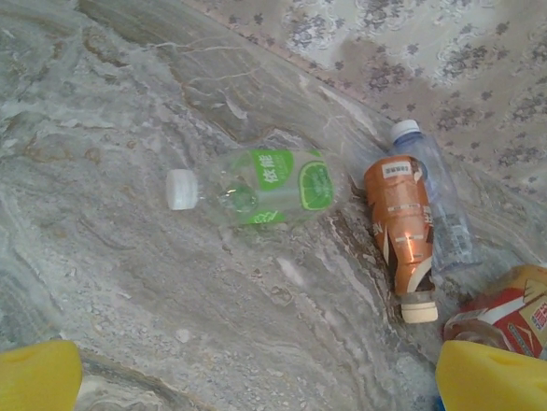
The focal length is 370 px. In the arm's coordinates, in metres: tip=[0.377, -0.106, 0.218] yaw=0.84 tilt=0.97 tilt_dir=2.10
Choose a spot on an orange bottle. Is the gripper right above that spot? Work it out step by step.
Orange bottle: pixel (402, 224)
Going straight down, the gripper lands at: (143, 389)
Error right in the picture ~ 0.217 m
Error up in the picture ~ 0.147 m
Picture right, in the arm's axes = (cos(yaw), sin(yaw)) = (cos(0.84), sin(0.84)) = (0.667, 0.745)
Picture up, in the arm's axes = (-sin(yaw), cos(yaw)) = (-0.745, 0.667)
Move = error right * picture right + error up * picture up = 0.217 * (0.667, 0.745) + 0.147 * (-0.745, 0.667) = (0.035, 0.260) m
Goal = tip + move = (0.377, -0.106) + (0.035, 0.260) = (0.412, 0.154) m
Distance to move = sqrt(0.035**2 + 0.260**2) = 0.262 m
Lined up (within 0.02 m)? 0.262 >= 0.02, so no
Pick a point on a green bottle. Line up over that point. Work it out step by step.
Green bottle: pixel (272, 187)
Going straight down, the gripper lands at: (143, 389)
Error right in the picture ~ 0.073 m
Error up in the picture ~ 0.150 m
Picture right, in the arm's axes = (cos(yaw), sin(yaw)) = (cos(0.84), sin(0.84)) = (0.667, 0.745)
Picture up, in the arm's axes = (-sin(yaw), cos(yaw)) = (-0.745, 0.667)
Move = error right * picture right + error up * picture up = 0.073 * (0.667, 0.745) + 0.150 * (-0.745, 0.667) = (-0.063, 0.154) m
Goal = tip + move = (0.377, -0.106) + (-0.063, 0.154) = (0.314, 0.048) m
Distance to move = sqrt((-0.063)**2 + 0.154**2) = 0.166 m
Lined up already (within 0.02 m)? 0.166 >= 0.02, so no
